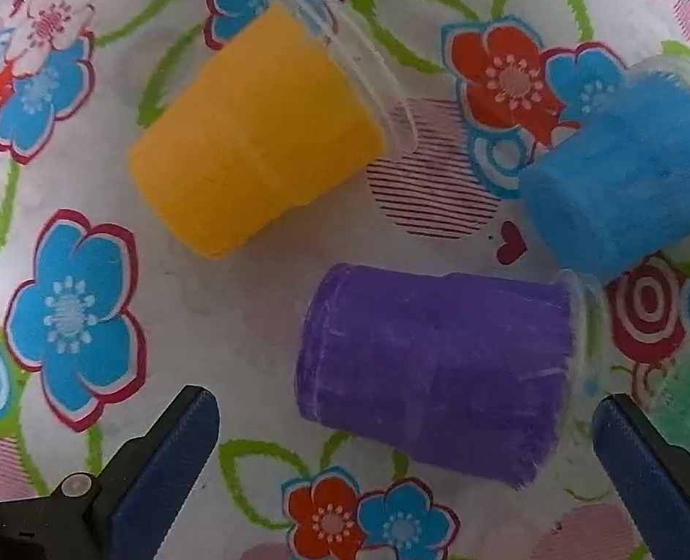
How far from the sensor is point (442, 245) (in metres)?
0.178

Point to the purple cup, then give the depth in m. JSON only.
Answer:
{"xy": [435, 374], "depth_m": 0.111}

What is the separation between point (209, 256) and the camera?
15.2cm

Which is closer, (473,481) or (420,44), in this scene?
(473,481)

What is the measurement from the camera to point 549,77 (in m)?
0.187

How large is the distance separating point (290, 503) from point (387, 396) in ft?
0.280

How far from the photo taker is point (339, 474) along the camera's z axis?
0.167 meters

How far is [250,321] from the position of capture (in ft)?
0.577

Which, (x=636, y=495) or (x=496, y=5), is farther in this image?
(x=496, y=5)

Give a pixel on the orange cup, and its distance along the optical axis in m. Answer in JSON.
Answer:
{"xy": [257, 138], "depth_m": 0.125}

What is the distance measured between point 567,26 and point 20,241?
305mm

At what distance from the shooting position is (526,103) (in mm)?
185

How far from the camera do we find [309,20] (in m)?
0.117

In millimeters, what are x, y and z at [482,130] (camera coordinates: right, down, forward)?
(60, -66, 184)

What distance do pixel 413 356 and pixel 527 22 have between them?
0.188 meters

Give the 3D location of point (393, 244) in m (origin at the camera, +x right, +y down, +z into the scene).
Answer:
(0.019, -0.014, 0.178)

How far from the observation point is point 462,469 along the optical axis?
0.119 m

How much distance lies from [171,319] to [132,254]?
0.034m

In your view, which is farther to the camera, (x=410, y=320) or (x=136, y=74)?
(x=136, y=74)
